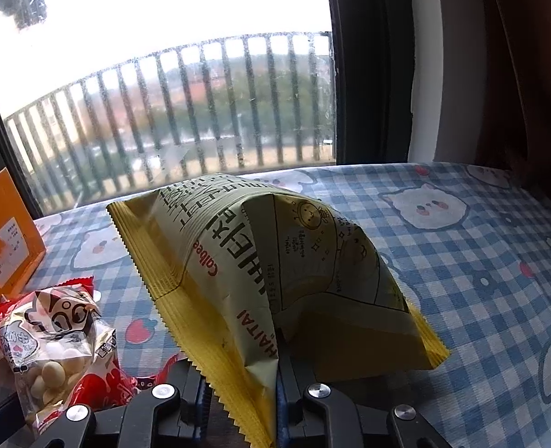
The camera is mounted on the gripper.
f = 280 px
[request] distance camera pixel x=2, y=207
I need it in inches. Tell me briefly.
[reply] About 7.0 in.
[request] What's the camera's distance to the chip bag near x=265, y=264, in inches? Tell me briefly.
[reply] About 4.0 in from the camera.
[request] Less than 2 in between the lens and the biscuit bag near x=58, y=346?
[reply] No
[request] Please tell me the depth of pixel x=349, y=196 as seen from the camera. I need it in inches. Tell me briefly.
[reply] The camera is 11.4 in from pixel x=349, y=196.
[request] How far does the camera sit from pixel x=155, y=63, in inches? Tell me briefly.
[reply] 16.3 in.
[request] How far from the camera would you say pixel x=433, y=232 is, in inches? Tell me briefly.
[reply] Around 9.3 in.
